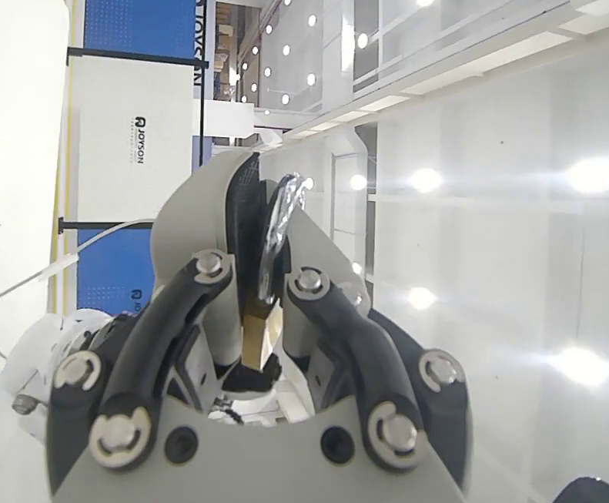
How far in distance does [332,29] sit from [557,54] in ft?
14.960

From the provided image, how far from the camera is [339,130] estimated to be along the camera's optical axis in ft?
29.840

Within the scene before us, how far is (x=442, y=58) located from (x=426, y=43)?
568mm

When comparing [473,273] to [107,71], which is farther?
[473,273]

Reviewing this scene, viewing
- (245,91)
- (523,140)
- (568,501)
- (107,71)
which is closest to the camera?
(568,501)

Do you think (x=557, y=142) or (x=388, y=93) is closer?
(x=557, y=142)

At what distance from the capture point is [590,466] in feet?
18.956

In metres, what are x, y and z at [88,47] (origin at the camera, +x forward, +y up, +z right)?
(2.648, 1.672, -1.794)

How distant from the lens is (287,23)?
877.4 cm

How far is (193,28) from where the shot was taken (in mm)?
2896

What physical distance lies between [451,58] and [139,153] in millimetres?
5166

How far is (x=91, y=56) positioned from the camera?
8.776ft

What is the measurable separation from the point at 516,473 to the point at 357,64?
8.169 meters

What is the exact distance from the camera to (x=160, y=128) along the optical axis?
9.856 feet

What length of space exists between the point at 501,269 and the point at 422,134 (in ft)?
9.448

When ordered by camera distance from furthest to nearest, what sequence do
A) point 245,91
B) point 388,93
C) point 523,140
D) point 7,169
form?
1. point 245,91
2. point 388,93
3. point 523,140
4. point 7,169

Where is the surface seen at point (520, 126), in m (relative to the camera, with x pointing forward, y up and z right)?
(5.790, 1.943, 3.408)

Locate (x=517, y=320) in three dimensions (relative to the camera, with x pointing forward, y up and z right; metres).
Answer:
(6.329, -1.072, 3.382)

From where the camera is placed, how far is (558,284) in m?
5.730

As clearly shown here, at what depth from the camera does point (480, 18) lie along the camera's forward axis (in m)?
5.548

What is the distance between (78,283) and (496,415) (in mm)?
6900

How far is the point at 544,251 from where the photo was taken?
19.109 feet

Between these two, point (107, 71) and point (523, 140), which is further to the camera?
point (523, 140)
